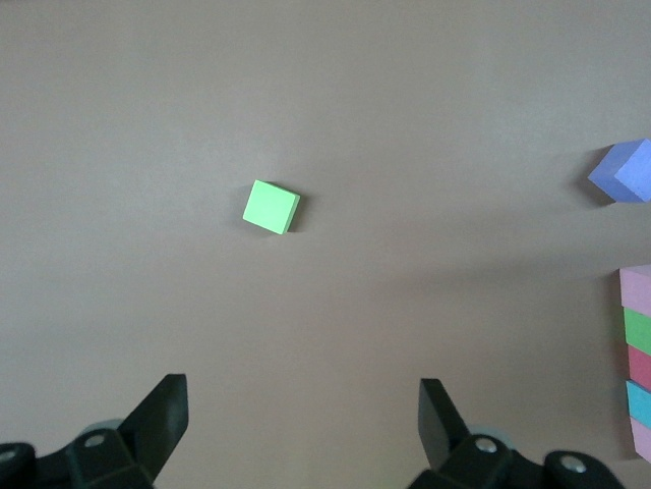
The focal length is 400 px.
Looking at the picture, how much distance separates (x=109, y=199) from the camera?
0.622 meters

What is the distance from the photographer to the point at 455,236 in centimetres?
60.4

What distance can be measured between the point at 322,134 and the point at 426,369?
403 millimetres

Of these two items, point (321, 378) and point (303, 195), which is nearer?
point (303, 195)

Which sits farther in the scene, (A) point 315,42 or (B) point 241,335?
(B) point 241,335

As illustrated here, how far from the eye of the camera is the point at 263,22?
57.4 cm

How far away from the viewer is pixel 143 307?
644 millimetres

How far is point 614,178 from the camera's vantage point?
1.730ft

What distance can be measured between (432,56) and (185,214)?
44.2cm

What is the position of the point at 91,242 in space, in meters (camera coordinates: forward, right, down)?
(0.633, -0.384, -0.010)

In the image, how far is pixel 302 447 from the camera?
0.663 metres

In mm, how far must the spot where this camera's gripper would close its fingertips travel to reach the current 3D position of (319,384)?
509

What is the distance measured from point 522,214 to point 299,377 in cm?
43.4

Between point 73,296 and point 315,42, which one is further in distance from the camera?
point 73,296

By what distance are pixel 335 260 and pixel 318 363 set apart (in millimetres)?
172

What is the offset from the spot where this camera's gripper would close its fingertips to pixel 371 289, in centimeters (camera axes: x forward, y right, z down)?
(45.8, 7.8, 0.2)

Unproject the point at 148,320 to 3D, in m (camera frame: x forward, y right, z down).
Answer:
(0.646, -0.298, 0.118)

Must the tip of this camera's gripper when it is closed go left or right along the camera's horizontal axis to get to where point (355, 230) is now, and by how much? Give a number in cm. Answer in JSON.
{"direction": "right", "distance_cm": 5.2}

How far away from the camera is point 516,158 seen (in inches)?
23.00

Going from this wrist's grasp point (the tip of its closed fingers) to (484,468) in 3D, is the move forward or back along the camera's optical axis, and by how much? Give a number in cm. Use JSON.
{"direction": "back", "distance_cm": 6.8}

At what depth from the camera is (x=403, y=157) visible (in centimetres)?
59.2

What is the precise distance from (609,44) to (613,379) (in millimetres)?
505

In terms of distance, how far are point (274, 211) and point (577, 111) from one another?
0.464 metres

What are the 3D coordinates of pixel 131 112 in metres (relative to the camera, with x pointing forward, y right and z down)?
(0.601, -0.303, -0.209)

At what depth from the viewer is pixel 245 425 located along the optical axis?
26.10 inches
